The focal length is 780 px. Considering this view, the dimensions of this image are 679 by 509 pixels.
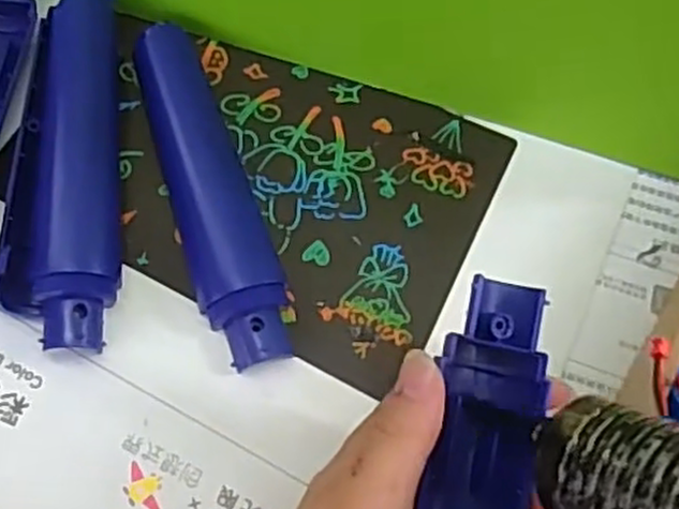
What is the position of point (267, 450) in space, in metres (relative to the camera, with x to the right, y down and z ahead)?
(-0.029, 0.078, 0.317)

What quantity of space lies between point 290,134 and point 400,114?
55 mm

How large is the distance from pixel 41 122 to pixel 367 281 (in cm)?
16.2

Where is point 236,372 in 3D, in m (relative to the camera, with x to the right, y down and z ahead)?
(-0.043, 0.049, 0.327)

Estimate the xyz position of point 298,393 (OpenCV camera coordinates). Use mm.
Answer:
(-18, 57, 328)

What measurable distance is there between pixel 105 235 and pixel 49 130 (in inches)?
2.16

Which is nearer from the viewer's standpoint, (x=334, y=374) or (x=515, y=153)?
(x=334, y=374)

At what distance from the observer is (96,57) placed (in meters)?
0.35

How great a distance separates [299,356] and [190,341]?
0.152 feet

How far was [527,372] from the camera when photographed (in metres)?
0.28

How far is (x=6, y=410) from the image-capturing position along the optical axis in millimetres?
306

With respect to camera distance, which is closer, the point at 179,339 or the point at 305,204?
the point at 179,339

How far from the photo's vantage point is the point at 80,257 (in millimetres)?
316

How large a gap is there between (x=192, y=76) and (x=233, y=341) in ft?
0.42

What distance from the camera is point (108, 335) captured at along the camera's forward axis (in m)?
0.32

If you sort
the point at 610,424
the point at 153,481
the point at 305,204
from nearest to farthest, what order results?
the point at 610,424, the point at 153,481, the point at 305,204

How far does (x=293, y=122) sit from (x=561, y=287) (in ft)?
0.47

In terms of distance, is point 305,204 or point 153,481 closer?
point 153,481

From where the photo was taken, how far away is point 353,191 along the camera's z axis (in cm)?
36.8

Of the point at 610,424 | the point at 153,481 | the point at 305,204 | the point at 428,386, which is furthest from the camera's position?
the point at 305,204

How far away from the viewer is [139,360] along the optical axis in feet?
1.05

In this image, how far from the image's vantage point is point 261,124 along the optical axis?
0.38m

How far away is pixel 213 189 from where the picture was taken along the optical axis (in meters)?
0.35
